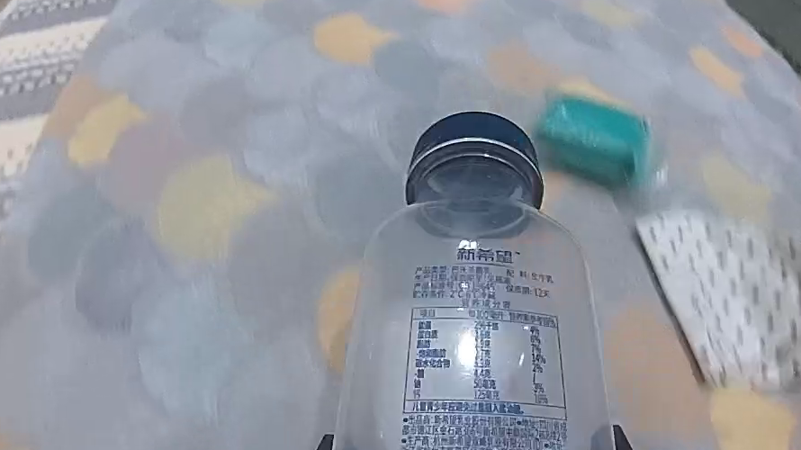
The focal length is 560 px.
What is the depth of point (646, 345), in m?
0.209
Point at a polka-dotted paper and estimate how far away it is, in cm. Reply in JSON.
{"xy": [736, 296], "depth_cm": 23.4}
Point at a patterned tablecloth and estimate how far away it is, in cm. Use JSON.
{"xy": [205, 89], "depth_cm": 24.8}
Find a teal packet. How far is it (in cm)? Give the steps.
Position in the image: (592, 139)
Edge pixels: (538, 118), (649, 162)
Size in pixels = sqrt((649 - 538)^2 + (162 - 118)^2) = 119 px
Real size ≈ 5.5 cm
Distance = focal length * real size / size in pixels = 560 * 5.5 / 119 = 25.9 cm
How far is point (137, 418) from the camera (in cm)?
15.4
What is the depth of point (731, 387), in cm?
20.4
